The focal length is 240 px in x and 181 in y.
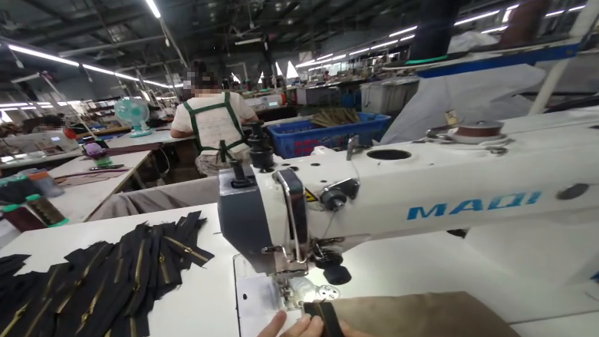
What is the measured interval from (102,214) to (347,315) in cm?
77.8

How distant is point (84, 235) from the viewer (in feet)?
1.34

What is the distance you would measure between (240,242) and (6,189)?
118.3 centimetres

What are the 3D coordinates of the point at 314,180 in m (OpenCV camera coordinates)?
(0.010, 0.012, 0.177)

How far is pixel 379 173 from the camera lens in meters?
0.19

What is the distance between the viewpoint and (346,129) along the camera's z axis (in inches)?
63.51

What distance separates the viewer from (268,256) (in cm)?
19.3

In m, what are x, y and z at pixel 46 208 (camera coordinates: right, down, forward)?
(-0.729, 0.142, 0.543)

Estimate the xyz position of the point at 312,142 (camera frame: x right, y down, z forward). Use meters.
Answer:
(0.069, -0.204, 1.555)

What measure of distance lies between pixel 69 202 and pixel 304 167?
3.385ft

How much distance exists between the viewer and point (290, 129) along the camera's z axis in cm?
185.6

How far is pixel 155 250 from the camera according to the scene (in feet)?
1.09

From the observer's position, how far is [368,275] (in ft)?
1.04

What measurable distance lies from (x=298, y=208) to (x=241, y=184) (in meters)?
0.05

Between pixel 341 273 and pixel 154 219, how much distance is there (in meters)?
0.45

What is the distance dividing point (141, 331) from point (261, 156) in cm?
30.6

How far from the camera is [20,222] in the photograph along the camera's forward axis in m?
0.47

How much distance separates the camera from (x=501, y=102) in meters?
0.90
